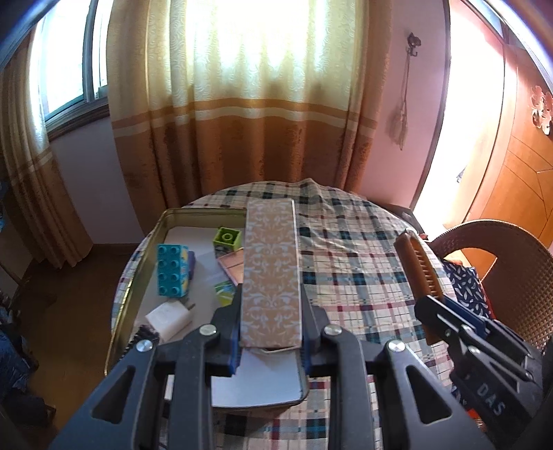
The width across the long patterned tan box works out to 2.4 centimetres.
